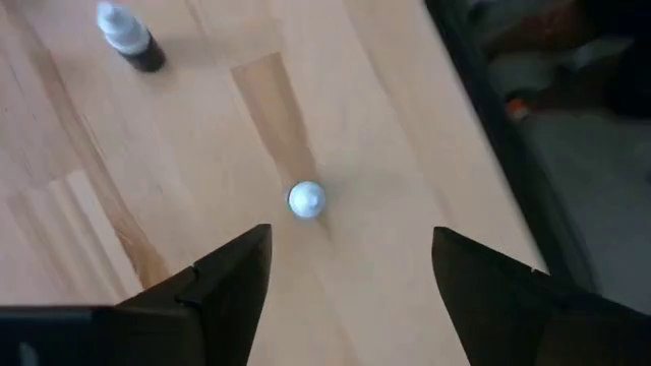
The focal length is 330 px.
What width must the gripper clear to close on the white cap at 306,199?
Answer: ~0.019 m
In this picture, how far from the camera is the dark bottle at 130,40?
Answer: ~0.149 m
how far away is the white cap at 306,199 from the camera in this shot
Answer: ~0.159 m
